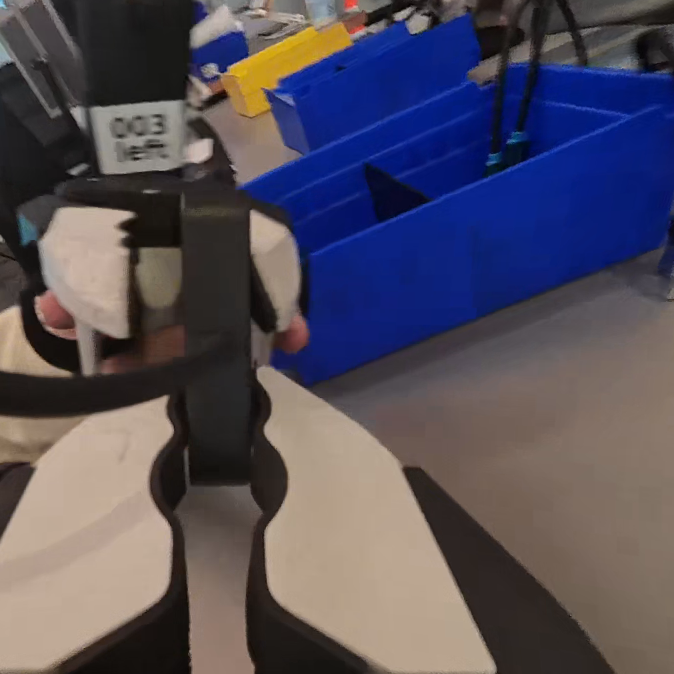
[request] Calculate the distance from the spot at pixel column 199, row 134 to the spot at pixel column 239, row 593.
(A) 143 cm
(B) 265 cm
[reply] A
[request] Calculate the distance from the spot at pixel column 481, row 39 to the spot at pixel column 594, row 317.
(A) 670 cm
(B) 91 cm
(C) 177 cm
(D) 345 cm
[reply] B
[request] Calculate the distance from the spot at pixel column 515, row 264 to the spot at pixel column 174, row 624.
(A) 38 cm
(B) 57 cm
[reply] A
